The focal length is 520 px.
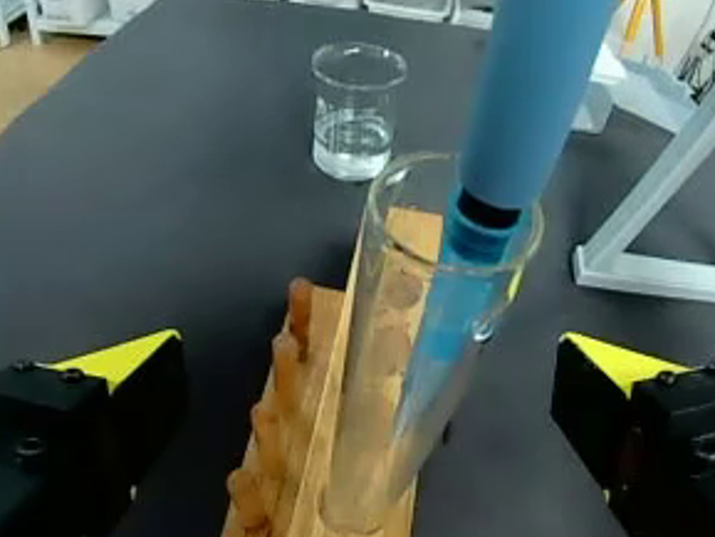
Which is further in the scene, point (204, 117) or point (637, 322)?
point (204, 117)

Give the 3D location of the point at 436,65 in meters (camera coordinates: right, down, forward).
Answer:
(0.083, -0.209, 0.507)

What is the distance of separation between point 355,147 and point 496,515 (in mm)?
252

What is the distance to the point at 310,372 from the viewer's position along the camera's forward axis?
0.26 m

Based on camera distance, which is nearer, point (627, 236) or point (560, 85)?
point (560, 85)

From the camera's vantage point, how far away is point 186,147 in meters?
0.39

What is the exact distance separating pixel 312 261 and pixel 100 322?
13.6cm

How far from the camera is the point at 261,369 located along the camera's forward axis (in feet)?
0.89

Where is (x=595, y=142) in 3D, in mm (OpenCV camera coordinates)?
(220, -109, 438)

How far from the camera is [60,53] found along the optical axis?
192.2cm

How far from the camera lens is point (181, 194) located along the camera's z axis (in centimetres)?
35.3

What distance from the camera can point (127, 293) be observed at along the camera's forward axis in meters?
0.29

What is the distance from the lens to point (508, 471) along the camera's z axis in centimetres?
24.1

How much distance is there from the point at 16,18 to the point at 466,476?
301.5 cm

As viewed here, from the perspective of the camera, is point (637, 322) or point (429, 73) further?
point (429, 73)

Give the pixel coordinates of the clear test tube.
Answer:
(399, 397)

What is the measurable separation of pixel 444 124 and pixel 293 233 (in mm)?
182

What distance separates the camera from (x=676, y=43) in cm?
196.7
